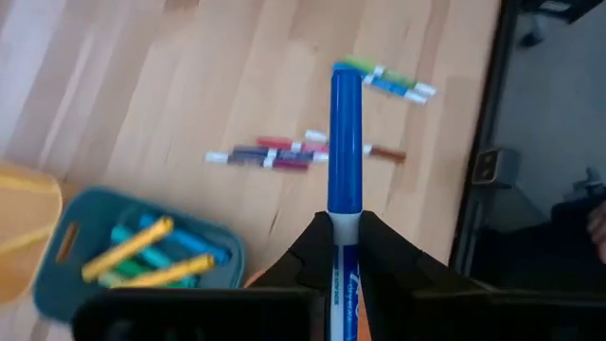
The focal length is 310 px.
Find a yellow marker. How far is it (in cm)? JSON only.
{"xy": [161, 228], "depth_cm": 36.1}
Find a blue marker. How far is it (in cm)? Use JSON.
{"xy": [346, 90], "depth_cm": 10.1}
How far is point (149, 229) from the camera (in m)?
0.36
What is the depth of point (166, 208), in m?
0.36
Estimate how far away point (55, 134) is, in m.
0.42
